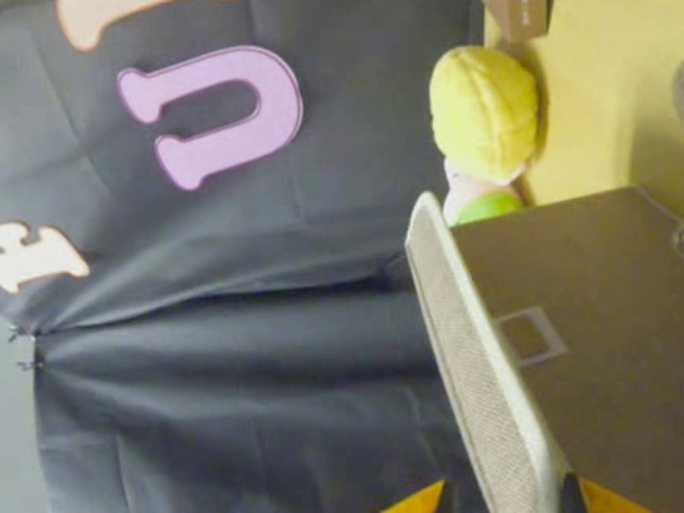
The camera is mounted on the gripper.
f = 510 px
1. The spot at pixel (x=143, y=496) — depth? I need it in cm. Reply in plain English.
Close to 104.3 centimetres.
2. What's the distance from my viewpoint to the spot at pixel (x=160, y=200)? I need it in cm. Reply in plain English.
It's about 112.2 centimetres away.
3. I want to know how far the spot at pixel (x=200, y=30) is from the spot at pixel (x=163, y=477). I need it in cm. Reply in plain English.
Roughly 105.4 centimetres.
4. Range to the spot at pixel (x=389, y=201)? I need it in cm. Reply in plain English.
I'd say 115.8 centimetres.
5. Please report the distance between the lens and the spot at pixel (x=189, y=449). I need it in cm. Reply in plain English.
Estimated at 110.8 centimetres.
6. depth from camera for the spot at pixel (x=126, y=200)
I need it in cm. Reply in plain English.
It's roughly 110.7 centimetres from the lens.
